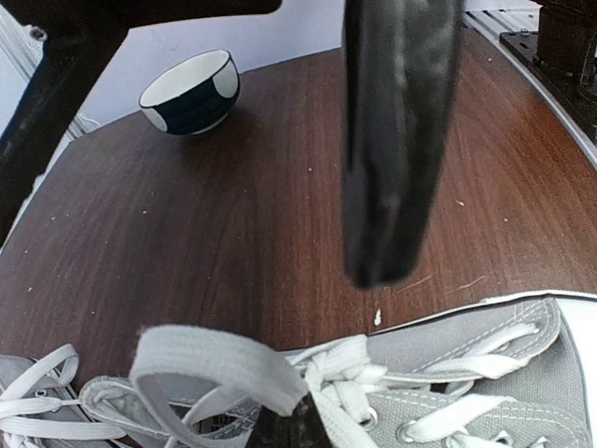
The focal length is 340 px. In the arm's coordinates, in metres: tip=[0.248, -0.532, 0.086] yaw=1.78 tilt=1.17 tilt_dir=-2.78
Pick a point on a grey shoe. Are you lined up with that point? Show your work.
Grey shoe: pixel (491, 379)
Spot straight below the gripper: (289, 404)
Gap right in the picture ≈ 0.066 m
Gap up in the picture ≈ 0.002 m
Picture right, in the arm's axes = (cos(yaw), sin(yaw)) = (cos(1.78), sin(1.78)) = (-0.208, 0.978)
Picture up, in the arm's axes = (-sin(yaw), cos(yaw)) = (-0.978, -0.208)
Move = gap right × picture right + gap up × picture up = 0.066 × (-0.208, 0.978) + 0.002 × (-0.978, -0.208) = (-0.016, 0.064) m
New position = tip + move = (0.248, -0.532) + (-0.016, 0.064) = (0.232, -0.468) m
Length of the move = √((-0.016)² + 0.064²) = 0.066 m
Lined up (within 0.02 m)? 0.066 ≥ 0.02, so no
